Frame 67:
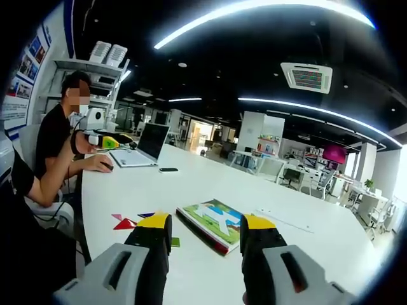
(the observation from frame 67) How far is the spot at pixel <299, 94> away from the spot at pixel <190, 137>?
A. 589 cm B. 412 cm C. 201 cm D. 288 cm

B

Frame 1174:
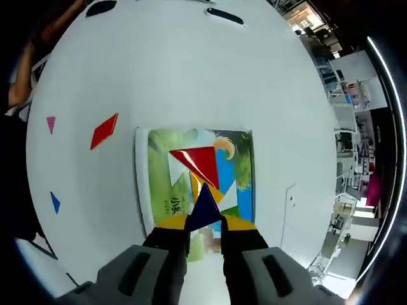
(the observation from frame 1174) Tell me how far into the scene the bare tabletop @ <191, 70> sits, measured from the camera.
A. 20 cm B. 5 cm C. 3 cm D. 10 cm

A

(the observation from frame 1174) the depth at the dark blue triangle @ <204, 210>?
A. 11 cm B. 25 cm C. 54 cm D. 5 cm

A

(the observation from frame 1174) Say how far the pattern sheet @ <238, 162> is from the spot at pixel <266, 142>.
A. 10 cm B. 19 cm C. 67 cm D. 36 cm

A

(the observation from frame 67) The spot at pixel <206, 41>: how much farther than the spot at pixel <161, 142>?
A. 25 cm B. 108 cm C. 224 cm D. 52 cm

B

